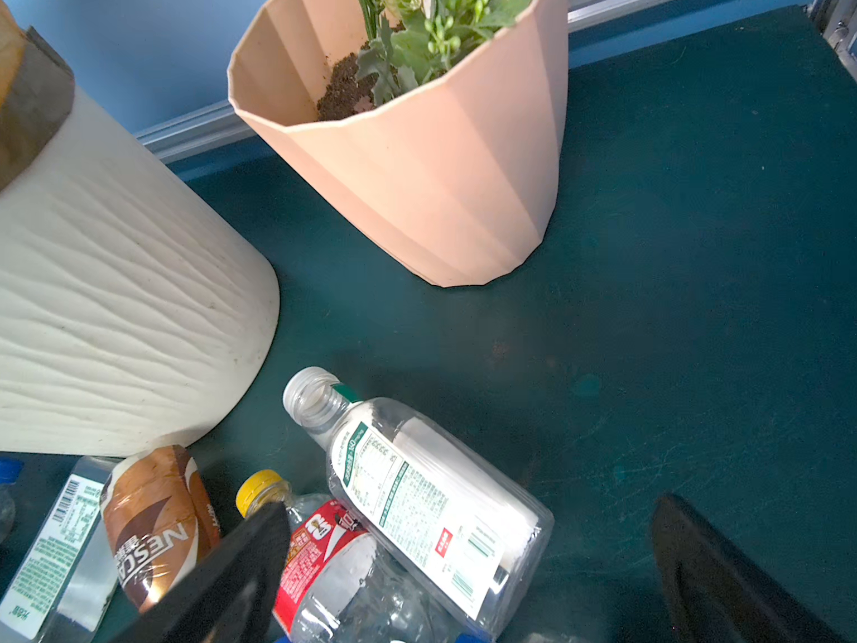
With respect to the fingertips, the white-labelled bottle shows up on the left side of the frame.
Vertical direction of the peach flowerpot from the white-labelled bottle in the frame: up
As viewed by the camera, the peach flowerpot sits, relative to the gripper fingers, on the left.
